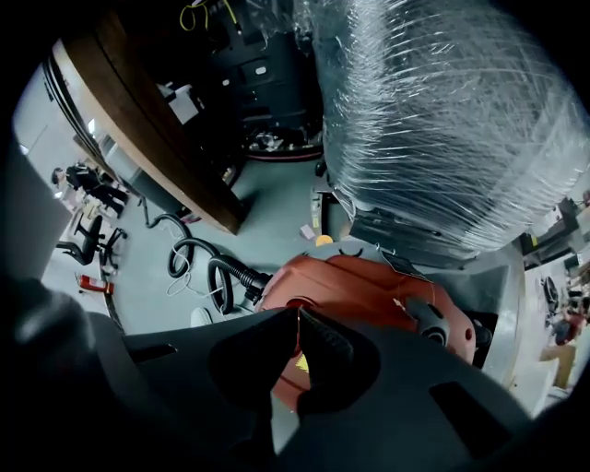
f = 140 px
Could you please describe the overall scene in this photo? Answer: This is a wide, fisheye view looking down into a cluttered indoor workspace with a grey floor. A rounded reddish-orange object with a black hose beside it sits below a large item wrapped in clear plastic, with a curved wooden edge to the left. Dark gripper parts fill the bottom, and desks, chairs and other items appear at the sides.
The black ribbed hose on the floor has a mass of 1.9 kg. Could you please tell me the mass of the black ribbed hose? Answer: 1.9 kg
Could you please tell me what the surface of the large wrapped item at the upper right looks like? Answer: Shiny, wrinkled clear plastic
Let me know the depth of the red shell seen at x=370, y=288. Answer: Close to 12.9 cm.
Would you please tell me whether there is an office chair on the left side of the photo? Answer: Yes, there is.
